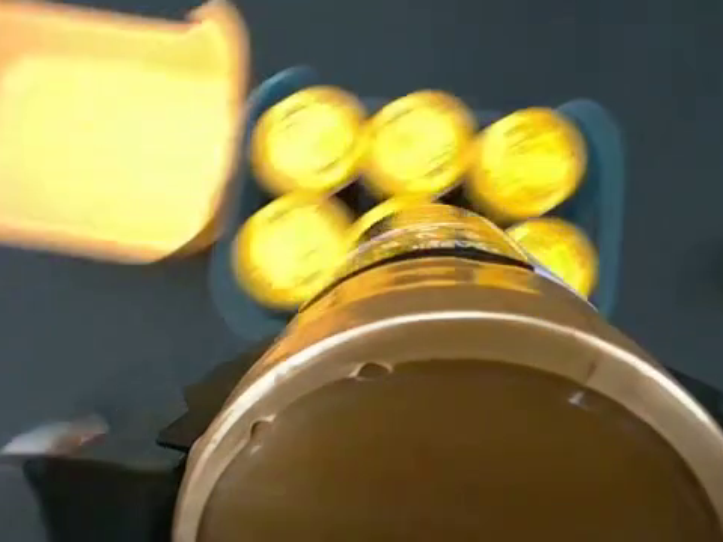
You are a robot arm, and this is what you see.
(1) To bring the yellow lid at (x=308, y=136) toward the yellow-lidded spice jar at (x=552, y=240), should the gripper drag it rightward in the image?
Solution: yes
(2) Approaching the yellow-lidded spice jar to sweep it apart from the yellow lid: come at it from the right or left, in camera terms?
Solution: left
